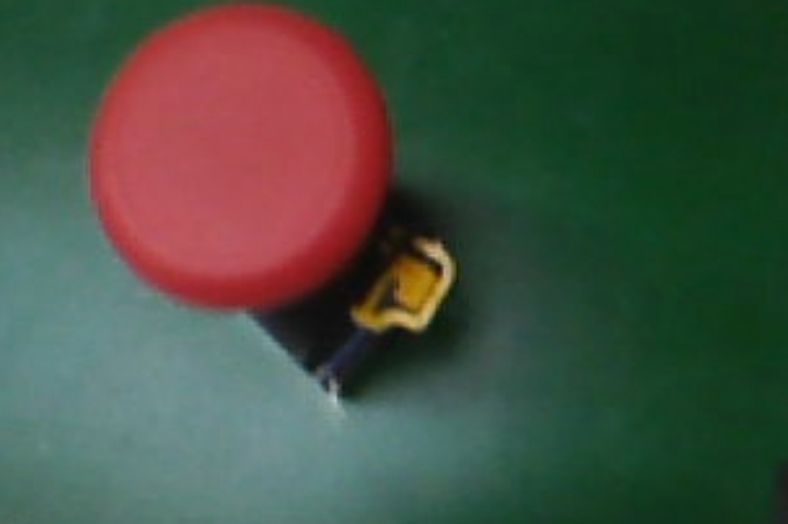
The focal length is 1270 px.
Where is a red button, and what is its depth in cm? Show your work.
Location: (242, 154)
Edge pixels: (241, 3), (241, 309)
Apparent span = 309 - 3 = 306 px
Real span ≈ 3.9 cm
Depth = focal length × real span / apparent span = 1270 × 3.9 / 306 = 16.2 cm
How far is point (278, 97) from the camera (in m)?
0.158
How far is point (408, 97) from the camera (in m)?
0.233
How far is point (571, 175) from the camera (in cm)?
22.7
